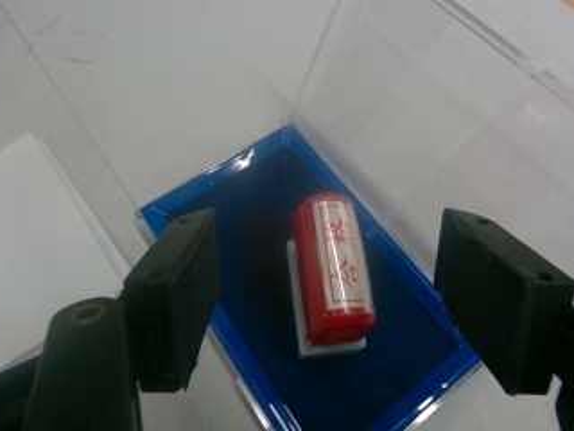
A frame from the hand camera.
In the real scene, the blue-lined case @ (415,331) and the surface at (549,56) are separated by twenty centimetres, point to point.
The estimated depth of the blue-lined case @ (415,331) from the camera is fifteen centimetres.
Between the surface at (556,245) and the surface at (417,349), the greater distance from the camera belongs to the surface at (556,245).
A string stretched from the surface at (417,349) to the surface at (135,245) would measure thirteen centimetres.
Given the surface at (567,223) and the surface at (549,56), the farther one from the lens is the surface at (549,56).
Between the surface at (426,320) and the surface at (135,245), the one more in the foreground is the surface at (426,320).
Along the camera's viewing axis, the surface at (565,184) is twenty centimetres out.
